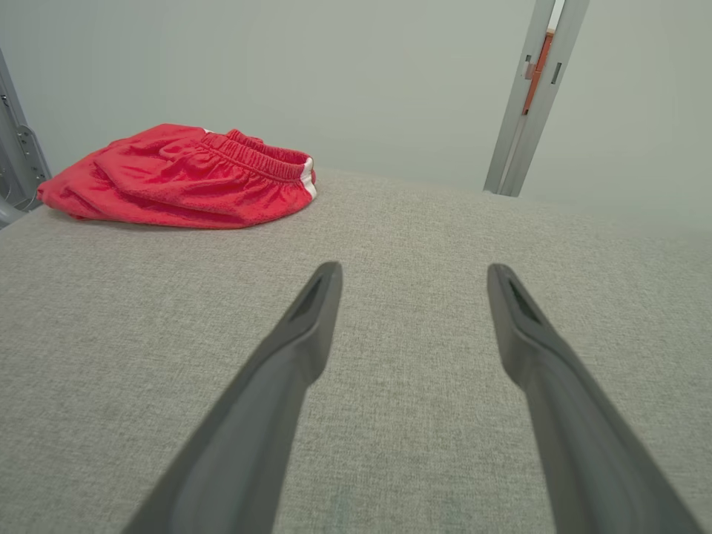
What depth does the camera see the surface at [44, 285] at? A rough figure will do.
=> 10 in.
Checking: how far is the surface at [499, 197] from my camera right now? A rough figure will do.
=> 17 in.
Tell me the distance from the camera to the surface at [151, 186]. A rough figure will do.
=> 12 in.
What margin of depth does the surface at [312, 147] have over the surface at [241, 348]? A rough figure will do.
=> 21 in.
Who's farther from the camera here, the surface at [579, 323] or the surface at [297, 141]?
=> The surface at [297, 141].
